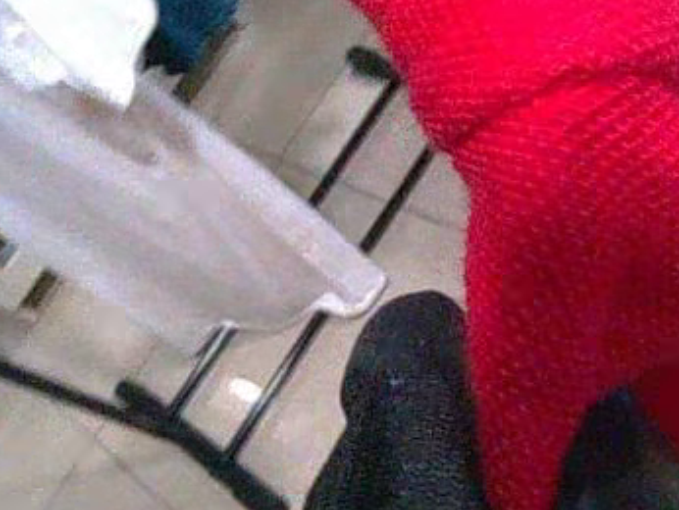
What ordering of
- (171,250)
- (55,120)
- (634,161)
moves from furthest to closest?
(171,250) > (55,120) > (634,161)

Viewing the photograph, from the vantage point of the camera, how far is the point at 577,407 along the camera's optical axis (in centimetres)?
6.0

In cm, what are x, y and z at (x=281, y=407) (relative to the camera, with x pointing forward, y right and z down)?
(111.6, -7.8, 21.2)

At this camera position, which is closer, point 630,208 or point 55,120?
point 630,208

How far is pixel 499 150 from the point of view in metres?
0.06

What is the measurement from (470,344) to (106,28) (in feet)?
2.29

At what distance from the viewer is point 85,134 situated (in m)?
0.83

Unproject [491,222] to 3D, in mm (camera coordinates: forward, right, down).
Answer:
(60, 12, -2)

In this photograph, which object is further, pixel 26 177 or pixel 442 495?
pixel 26 177

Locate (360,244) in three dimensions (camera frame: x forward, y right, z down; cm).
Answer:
(116.5, 3.3, -1.4)

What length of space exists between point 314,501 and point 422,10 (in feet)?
0.14

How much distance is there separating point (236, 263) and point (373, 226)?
0.731 ft

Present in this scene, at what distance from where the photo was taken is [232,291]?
110.9 centimetres

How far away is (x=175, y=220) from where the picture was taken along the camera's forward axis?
962 millimetres

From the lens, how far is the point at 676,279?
0.06 meters

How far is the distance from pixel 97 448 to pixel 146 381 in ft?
0.40

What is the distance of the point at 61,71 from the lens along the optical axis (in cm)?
71.6

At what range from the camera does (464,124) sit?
0.06 metres

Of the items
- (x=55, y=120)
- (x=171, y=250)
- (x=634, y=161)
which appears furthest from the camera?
(x=171, y=250)

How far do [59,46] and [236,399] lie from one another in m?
0.61

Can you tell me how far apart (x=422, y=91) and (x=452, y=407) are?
1.02 inches

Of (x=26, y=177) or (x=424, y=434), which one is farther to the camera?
(x=26, y=177)

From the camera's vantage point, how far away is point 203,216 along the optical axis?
956 mm
